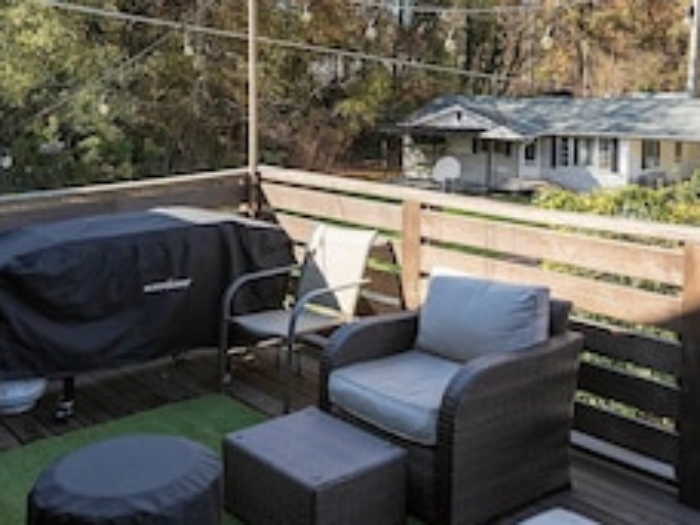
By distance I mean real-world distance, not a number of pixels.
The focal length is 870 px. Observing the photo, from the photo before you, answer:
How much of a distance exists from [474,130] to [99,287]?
18.3 meters

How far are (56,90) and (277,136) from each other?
5.49 metres

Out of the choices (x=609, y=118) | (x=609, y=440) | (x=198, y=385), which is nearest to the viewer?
(x=609, y=440)

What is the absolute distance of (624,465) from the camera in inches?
148

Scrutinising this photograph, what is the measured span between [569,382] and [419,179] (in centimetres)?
1944

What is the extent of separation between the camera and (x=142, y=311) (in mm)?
4483

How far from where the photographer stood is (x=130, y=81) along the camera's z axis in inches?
647

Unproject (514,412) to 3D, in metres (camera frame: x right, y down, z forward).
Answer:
(0.60, 0.52, 3.27)

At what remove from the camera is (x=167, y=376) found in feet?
16.2

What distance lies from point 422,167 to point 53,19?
11120 millimetres

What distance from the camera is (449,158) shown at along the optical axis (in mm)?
22817

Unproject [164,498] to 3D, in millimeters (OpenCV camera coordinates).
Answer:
(-503, 622, 2514)

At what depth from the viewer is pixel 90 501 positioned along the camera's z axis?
2480 mm

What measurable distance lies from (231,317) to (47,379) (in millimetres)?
932

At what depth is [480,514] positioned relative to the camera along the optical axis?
3.29m

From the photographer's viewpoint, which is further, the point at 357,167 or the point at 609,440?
the point at 357,167

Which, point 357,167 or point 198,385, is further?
point 357,167

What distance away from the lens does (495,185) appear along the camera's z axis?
23057 millimetres

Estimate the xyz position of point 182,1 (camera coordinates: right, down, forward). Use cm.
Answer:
(-342, -537, 1719)

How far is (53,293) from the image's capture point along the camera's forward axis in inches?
165

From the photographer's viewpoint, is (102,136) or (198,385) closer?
(198,385)

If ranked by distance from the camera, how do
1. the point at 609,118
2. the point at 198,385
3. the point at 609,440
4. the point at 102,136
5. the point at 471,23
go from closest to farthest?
the point at 609,440, the point at 198,385, the point at 102,136, the point at 609,118, the point at 471,23

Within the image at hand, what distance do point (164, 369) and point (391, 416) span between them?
205cm
